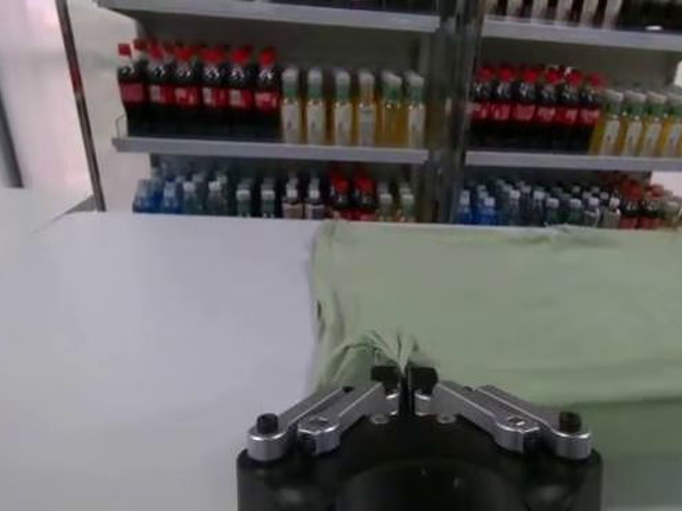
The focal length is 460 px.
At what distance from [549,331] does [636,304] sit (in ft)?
0.381

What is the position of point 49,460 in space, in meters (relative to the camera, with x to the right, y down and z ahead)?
(-0.162, 0.114, 0.265)

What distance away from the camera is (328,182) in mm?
1489

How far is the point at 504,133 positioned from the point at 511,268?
1.033m

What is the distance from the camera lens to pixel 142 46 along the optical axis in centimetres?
131.9

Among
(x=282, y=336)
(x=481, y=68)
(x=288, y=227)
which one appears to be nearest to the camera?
(x=282, y=336)

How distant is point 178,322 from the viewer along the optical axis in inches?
15.22

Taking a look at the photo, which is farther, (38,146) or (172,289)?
(38,146)

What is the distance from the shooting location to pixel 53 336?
365 millimetres

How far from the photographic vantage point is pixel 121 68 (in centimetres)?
125.2

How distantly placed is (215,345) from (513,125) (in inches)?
50.17

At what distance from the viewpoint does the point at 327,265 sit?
46.7 cm

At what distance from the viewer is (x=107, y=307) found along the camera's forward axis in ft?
1.321

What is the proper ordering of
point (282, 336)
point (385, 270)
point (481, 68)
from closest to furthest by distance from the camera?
point (282, 336) → point (385, 270) → point (481, 68)

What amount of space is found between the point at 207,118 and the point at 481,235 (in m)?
1.002

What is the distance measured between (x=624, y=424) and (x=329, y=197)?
1.204 metres

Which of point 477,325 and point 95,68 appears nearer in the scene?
point 477,325

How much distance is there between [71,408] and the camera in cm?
29.9

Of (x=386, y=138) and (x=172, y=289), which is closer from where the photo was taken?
(x=172, y=289)

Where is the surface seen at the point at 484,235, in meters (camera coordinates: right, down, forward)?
(0.178, -0.025, 0.555)

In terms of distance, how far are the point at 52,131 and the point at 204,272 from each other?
192.0cm

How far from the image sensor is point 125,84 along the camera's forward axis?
49.57 inches

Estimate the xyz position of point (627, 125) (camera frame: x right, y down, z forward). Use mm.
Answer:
(906, -411, 1368)
